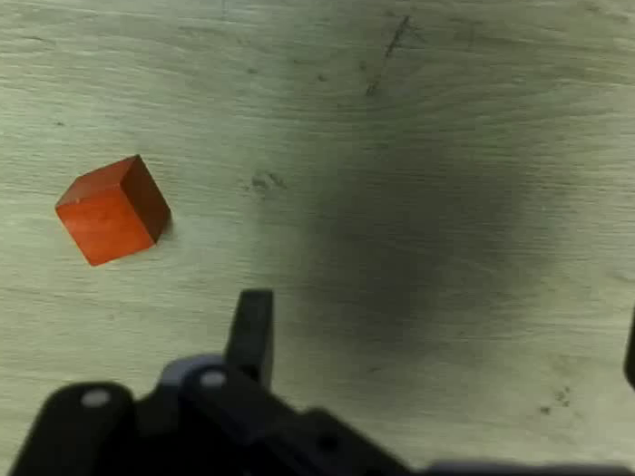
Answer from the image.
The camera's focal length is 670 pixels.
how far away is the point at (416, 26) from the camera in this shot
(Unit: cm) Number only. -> 33.2
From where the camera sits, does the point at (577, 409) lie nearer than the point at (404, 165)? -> No
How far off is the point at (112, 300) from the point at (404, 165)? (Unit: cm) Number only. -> 19.8
